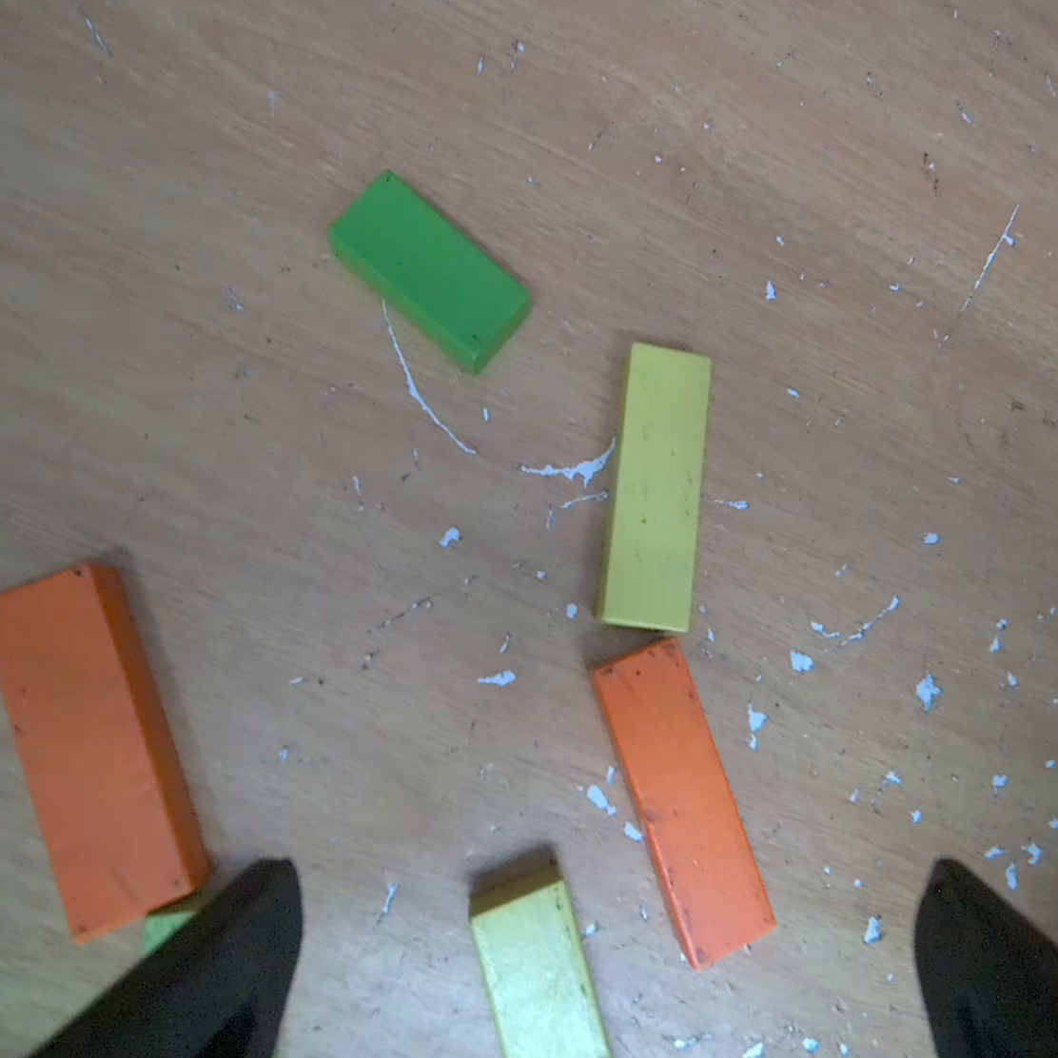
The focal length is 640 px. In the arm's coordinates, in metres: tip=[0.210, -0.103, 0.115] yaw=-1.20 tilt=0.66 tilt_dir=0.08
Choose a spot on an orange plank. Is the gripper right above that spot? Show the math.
Orange plank: at (681, 797)
Going straight down, the gripper lands at: (516, 760)
Error right in the picture: about 0.049 m
Error up in the picture: about -0.010 m
Picture right, in the arm's axes = (cos(yaw), sin(yaw)) = (cos(-1.20), sin(-1.20)) = (0.362, -0.932)
Picture up, in the arm's axes = (-sin(yaw), cos(yaw)) = (0.932, 0.362)
Move = error right * picture right + error up * picture up = 0.049 * (0.362, -0.932) + (-0.010) * (0.932, 0.362) = (0.008, -0.049) m
Target = tip + move = (0.210, -0.103) + (0.008, -0.049) = (0.218, -0.152) m
Length of the move = sqrt(0.008^2 + (-0.049)^2) = 0.050 m
Lined up (within 0.02 m)? 0.050 >= 0.02, so no
